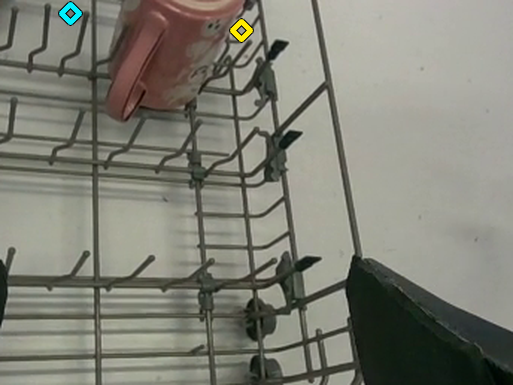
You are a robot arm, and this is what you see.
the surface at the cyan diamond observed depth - 55.5 cm
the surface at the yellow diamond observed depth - 64.2 cm
